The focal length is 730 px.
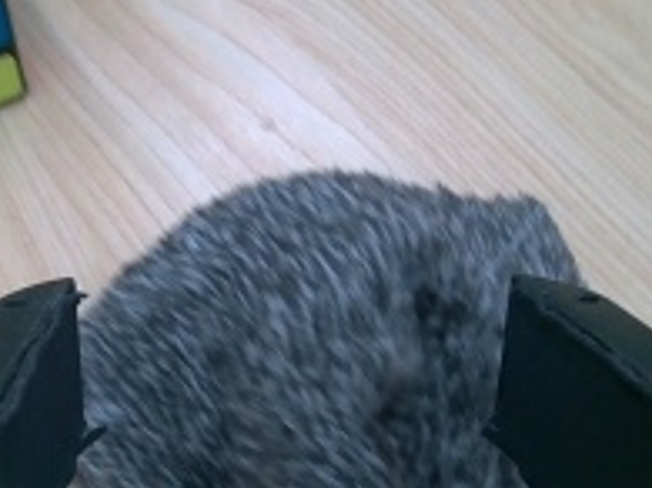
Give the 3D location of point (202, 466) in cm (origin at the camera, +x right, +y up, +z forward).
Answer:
(-2.3, -4.1, 13.0)

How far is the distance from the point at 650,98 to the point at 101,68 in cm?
16.8

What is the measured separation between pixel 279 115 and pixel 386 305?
0.097 metres

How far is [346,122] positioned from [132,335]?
103 mm

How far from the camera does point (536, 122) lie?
0.228 m

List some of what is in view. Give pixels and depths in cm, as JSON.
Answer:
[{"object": "fuzzy grey cloth", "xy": [342, 426], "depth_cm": 11.6}]

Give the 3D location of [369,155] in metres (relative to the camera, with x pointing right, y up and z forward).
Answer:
(0.011, 0.025, 0.210)

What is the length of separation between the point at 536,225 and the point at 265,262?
65 millimetres

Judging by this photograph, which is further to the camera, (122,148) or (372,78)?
(372,78)

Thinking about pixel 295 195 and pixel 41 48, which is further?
pixel 41 48

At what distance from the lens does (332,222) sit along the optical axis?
0.141 metres

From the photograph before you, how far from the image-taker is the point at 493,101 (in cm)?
22.9

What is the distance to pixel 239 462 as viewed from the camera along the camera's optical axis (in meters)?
0.122

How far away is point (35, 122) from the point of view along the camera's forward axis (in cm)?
19.6

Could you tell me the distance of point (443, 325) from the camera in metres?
0.134

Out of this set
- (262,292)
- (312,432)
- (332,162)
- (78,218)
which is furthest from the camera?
(332,162)

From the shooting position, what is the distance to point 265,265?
139mm

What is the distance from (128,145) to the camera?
0.648 feet
